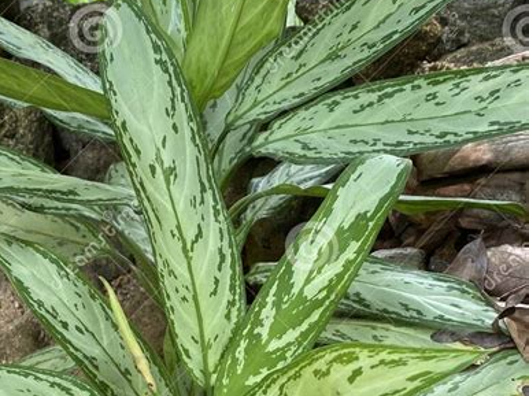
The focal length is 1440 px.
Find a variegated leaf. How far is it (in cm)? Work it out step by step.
Pixel: (174, 191)
Edge pixels: (125, 4), (210, 382)
Apparent size = sqrt((210 - 125)^2 + (382 - 4)^2) = 387 px
True size: about 24.5 cm
Distance from the camera = focal length * true size / apparent size = 1440 * 24.5 / 387 = 91.2 cm
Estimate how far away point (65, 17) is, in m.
1.332
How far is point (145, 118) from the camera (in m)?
0.904
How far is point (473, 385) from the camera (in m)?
0.947
